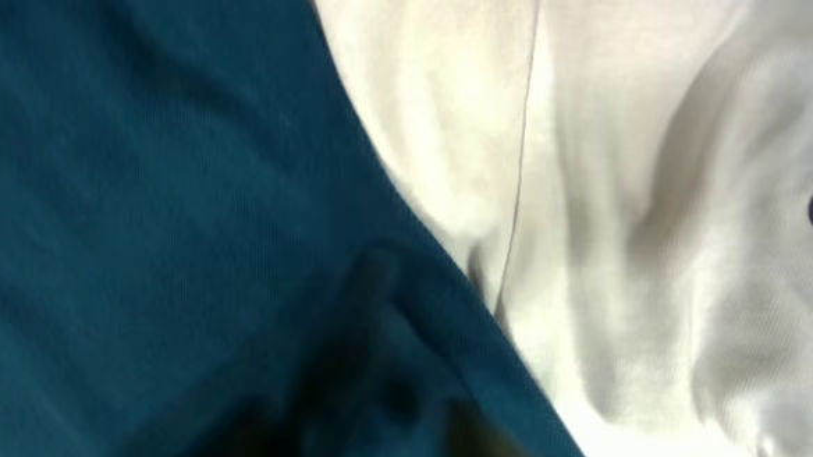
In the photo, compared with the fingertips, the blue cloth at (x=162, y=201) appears higher.
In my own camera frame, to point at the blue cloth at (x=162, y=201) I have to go up.
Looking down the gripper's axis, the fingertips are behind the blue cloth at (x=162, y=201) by 6.7 cm.
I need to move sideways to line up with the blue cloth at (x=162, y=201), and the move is 6.5 cm to the left.
